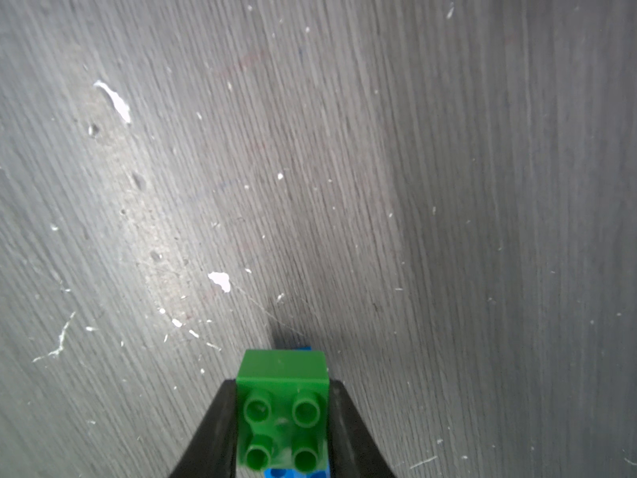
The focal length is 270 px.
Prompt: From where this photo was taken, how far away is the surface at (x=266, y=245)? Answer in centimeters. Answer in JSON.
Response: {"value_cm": 11.4}

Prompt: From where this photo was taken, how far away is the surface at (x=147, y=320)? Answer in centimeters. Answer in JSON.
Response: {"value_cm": 11.3}

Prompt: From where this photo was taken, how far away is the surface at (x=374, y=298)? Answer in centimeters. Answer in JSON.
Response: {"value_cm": 12.9}

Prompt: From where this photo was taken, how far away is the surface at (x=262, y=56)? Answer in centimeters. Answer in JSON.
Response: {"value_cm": 9.7}

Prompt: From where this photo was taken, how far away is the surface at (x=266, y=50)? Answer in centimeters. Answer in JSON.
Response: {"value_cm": 9.7}

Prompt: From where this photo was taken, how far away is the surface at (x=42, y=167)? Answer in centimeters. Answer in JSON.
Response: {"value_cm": 9.2}

